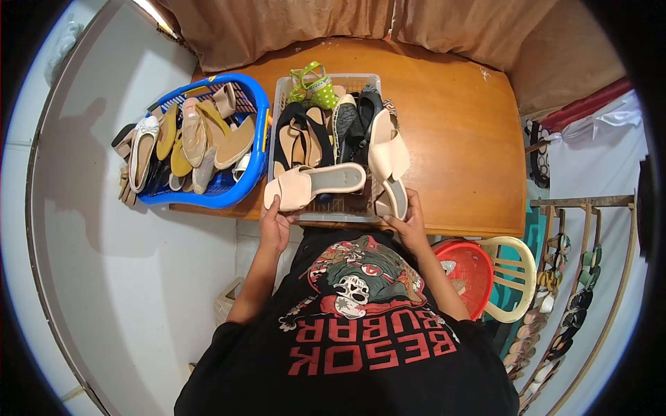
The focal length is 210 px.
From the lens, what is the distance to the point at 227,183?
72.5 cm

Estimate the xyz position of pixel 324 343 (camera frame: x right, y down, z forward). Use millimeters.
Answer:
(-3, 144, 196)

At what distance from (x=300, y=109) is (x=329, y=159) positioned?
6.77 inches

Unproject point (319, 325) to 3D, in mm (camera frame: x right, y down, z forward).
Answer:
(-9, 136, 223)

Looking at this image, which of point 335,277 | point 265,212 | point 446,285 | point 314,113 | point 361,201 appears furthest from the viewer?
point 361,201

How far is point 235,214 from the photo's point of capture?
764 mm

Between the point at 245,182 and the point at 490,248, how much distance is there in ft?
4.82

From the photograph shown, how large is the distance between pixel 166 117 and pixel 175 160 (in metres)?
0.21

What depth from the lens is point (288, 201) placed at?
18.20 inches

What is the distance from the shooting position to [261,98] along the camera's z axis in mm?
497

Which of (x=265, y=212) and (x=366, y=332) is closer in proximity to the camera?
(x=366, y=332)

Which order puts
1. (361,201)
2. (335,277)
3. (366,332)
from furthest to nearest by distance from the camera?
(361,201)
(335,277)
(366,332)

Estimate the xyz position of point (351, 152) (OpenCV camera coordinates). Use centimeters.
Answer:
(6.6, -15.5, 57.7)

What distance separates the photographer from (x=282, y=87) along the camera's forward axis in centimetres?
57.4

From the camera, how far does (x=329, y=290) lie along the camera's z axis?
28.3 centimetres

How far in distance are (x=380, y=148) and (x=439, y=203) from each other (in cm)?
43.1

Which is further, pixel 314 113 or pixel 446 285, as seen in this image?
pixel 314 113

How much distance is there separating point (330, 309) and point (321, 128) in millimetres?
450

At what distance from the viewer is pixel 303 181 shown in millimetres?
452

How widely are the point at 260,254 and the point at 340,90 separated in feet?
1.67

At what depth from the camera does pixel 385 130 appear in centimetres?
38.4

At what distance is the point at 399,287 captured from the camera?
28.2cm

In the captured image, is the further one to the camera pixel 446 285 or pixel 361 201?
pixel 361 201
